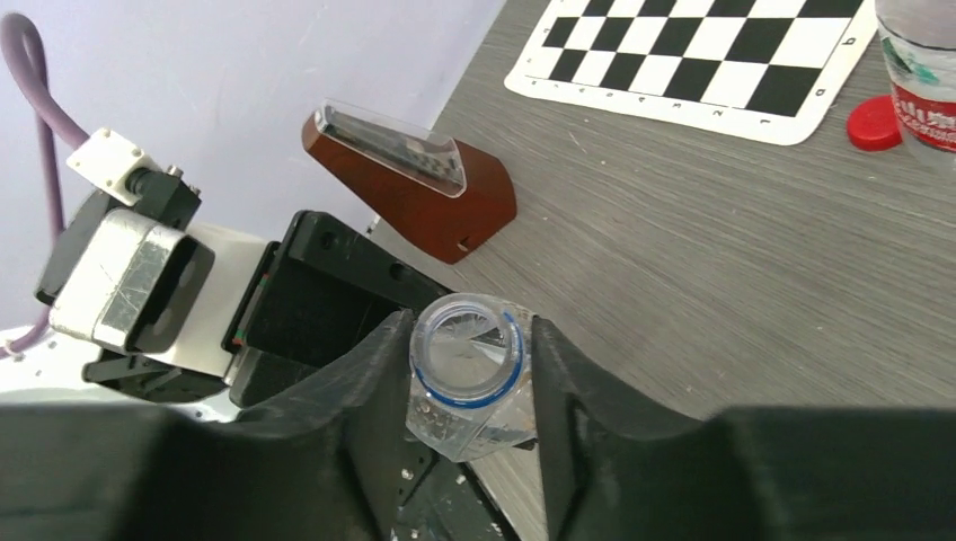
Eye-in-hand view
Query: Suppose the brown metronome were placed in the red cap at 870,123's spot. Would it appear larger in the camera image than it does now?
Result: Yes.
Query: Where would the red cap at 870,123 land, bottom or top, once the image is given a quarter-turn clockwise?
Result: Bottom.
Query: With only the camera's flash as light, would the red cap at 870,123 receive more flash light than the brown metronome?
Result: Yes.
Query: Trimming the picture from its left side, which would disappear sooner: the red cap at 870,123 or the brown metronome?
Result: The brown metronome.
